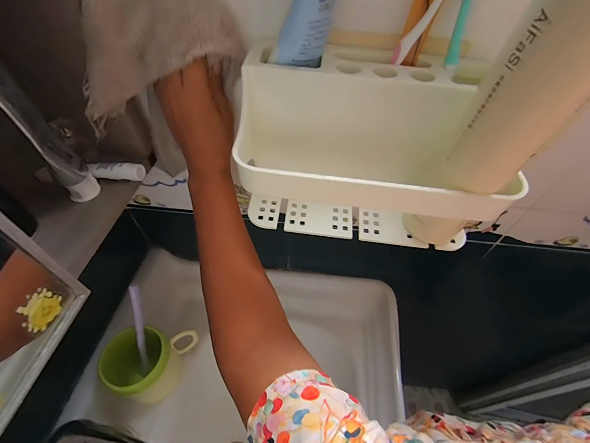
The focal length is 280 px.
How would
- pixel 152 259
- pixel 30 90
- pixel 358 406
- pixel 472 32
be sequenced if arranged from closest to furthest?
1. pixel 358 406
2. pixel 472 32
3. pixel 30 90
4. pixel 152 259

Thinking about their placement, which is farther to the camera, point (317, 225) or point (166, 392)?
point (166, 392)

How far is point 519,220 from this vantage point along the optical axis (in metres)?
0.399

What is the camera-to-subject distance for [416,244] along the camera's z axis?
0.266 m

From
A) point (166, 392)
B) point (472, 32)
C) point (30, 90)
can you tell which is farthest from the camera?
point (166, 392)

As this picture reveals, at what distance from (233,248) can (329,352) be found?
1.107 feet

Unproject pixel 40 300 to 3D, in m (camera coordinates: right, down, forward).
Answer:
(-0.177, 0.055, 0.195)

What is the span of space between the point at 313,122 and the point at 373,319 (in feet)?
1.306

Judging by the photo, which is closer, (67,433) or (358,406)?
(358,406)

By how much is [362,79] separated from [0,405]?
1.088ft

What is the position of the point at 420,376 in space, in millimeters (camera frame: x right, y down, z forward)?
(554, 683, 1238)

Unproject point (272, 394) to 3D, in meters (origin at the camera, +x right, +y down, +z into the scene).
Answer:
(-0.017, 0.136, 0.221)

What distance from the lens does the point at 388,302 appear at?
51.4 cm

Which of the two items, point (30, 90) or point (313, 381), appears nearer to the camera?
point (313, 381)

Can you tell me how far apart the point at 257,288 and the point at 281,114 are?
171 millimetres

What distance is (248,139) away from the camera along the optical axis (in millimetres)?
265

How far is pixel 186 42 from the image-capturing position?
0.230m

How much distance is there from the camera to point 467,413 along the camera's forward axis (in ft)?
3.404

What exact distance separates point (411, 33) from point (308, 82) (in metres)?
0.091

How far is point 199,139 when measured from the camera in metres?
0.280

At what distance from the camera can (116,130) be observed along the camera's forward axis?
31.0 cm

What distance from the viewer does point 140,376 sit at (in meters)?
0.443

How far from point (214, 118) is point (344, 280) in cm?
38.5
